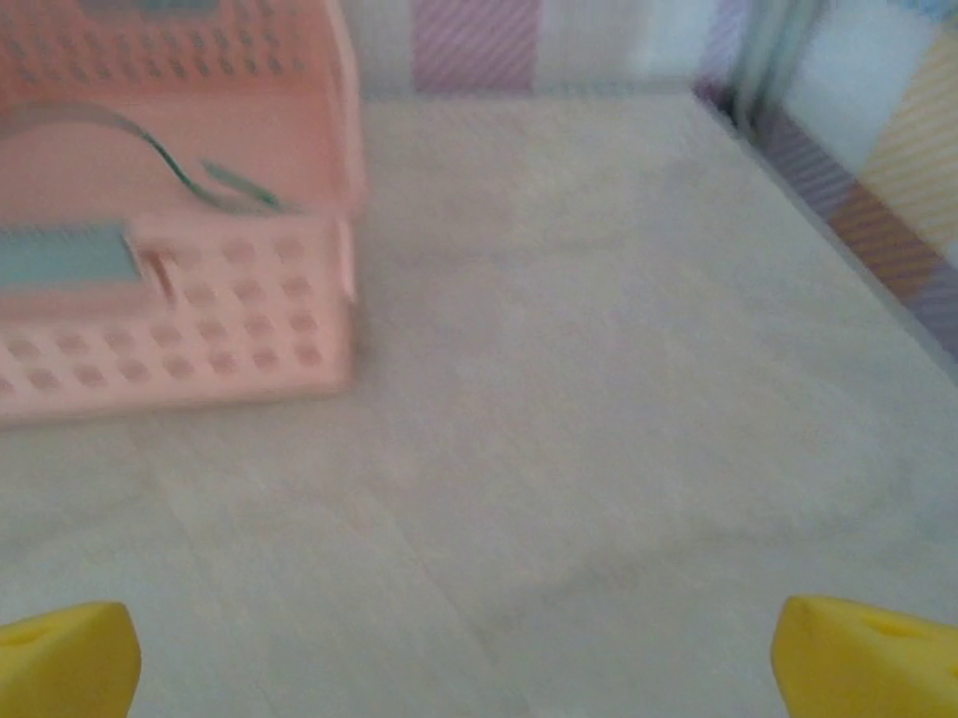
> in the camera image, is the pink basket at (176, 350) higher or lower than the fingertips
Higher
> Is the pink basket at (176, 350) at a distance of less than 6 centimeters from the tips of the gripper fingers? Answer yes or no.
No
